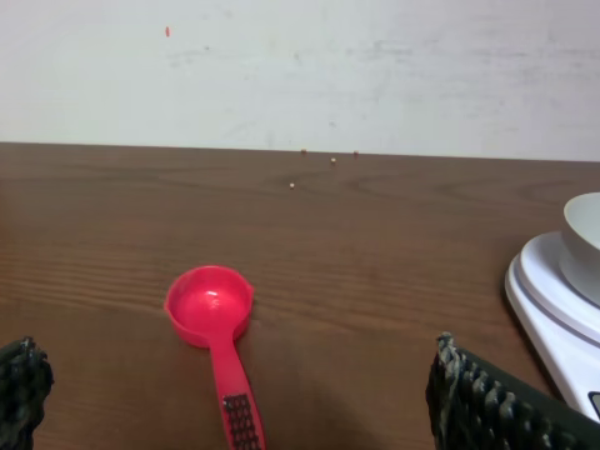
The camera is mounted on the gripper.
Would you say the scale @ <584, 339> is left or right of the gripper?
A) left
B) right
B
Report the distance the scale @ <584, 339> lies ahead of the fingertips along the gripper's heading.
A) 14 cm
B) 45 cm
C) 25 cm
A
